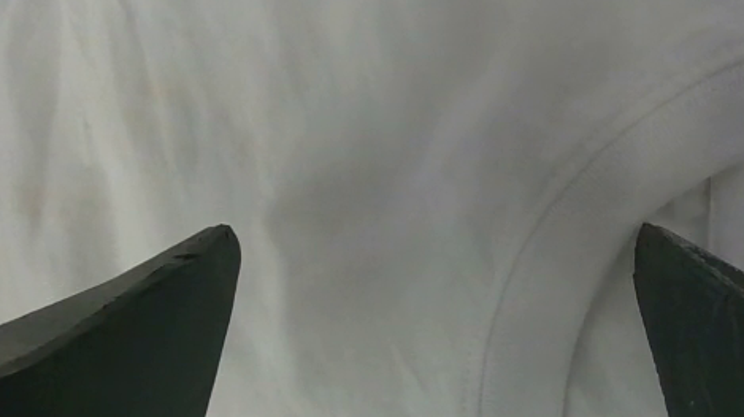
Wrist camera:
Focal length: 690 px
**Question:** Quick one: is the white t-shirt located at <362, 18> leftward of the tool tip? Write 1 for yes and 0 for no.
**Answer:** 1

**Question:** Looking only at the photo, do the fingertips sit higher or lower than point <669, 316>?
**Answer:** higher

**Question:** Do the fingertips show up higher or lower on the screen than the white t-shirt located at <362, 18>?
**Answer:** lower

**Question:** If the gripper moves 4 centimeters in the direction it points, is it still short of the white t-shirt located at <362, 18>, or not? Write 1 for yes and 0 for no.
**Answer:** 1

